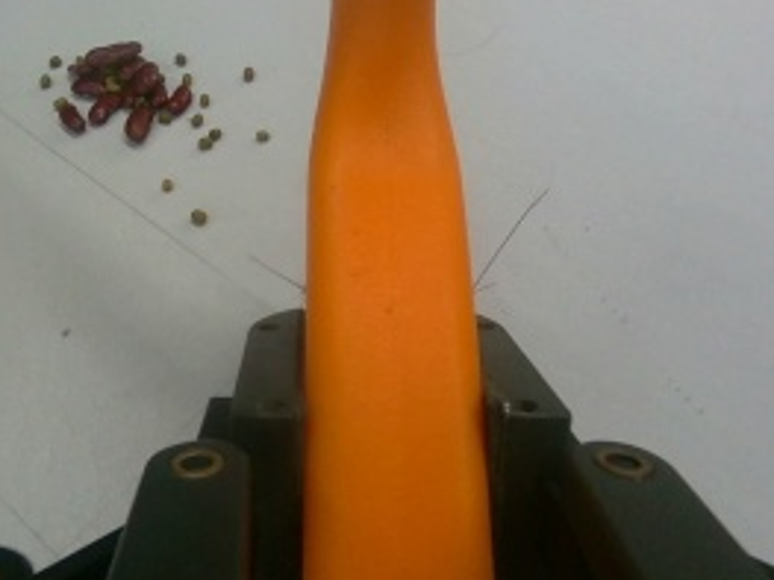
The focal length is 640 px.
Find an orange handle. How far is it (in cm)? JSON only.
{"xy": [398, 543], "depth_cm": 7.4}
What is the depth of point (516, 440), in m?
0.077
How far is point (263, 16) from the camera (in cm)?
27.8
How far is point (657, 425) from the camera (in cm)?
18.9
